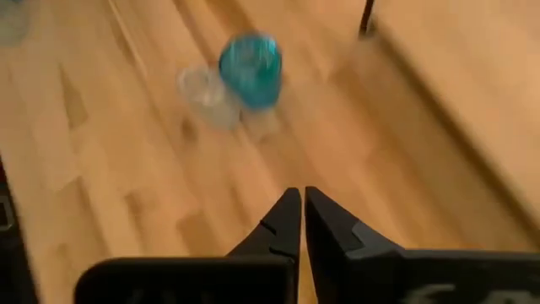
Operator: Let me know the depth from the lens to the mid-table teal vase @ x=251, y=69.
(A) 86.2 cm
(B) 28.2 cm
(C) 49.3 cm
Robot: (B) 28.2 cm
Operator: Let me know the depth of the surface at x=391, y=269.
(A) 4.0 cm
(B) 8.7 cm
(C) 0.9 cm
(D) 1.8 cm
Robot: (A) 4.0 cm
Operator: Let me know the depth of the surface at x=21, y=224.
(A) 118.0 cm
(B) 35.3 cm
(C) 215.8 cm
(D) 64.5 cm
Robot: (B) 35.3 cm
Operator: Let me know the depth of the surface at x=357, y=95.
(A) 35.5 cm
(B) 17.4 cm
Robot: (A) 35.5 cm
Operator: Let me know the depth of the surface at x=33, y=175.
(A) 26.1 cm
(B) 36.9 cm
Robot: (B) 36.9 cm
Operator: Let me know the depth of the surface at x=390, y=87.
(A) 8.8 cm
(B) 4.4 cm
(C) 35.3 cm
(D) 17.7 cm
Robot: (C) 35.3 cm
